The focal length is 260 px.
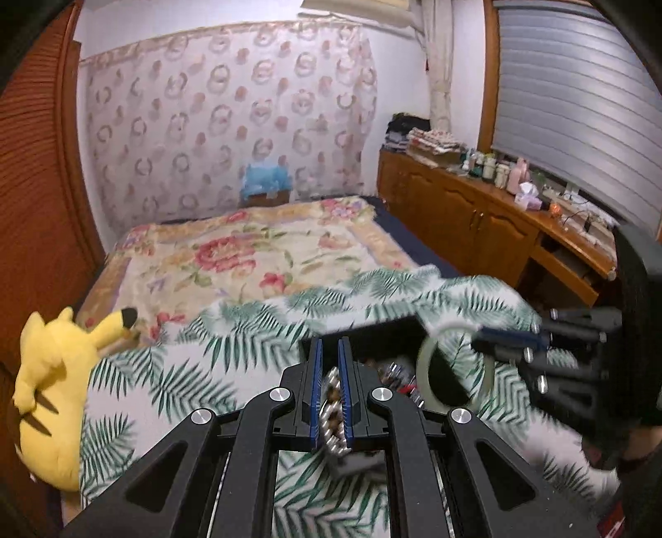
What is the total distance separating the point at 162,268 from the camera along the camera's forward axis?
0.87 metres

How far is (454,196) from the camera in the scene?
1381 mm

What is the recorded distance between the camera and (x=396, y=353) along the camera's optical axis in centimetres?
27.1

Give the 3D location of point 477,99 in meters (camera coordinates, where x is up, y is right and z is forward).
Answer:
(1.363, 1.098, 1.291)

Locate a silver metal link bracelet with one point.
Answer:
(333, 410)

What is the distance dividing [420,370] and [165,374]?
0.884 feet

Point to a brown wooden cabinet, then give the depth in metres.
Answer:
(476, 219), 1.260 metres

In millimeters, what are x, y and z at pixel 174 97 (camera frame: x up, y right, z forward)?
(1291, -1095, 1174)

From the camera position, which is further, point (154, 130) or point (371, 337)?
point (154, 130)

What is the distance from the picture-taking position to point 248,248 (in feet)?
3.29

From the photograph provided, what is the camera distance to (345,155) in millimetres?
1896

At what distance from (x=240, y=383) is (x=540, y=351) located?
0.903 ft

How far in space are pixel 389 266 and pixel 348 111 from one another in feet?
4.85

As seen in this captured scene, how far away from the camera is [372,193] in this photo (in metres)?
2.23

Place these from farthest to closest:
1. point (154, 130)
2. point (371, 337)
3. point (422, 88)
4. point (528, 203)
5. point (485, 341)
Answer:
point (422, 88), point (154, 130), point (528, 203), point (371, 337), point (485, 341)

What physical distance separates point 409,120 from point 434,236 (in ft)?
3.22

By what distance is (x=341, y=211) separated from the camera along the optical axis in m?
1.32

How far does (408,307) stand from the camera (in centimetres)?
34.7

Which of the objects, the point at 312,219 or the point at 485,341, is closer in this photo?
the point at 485,341
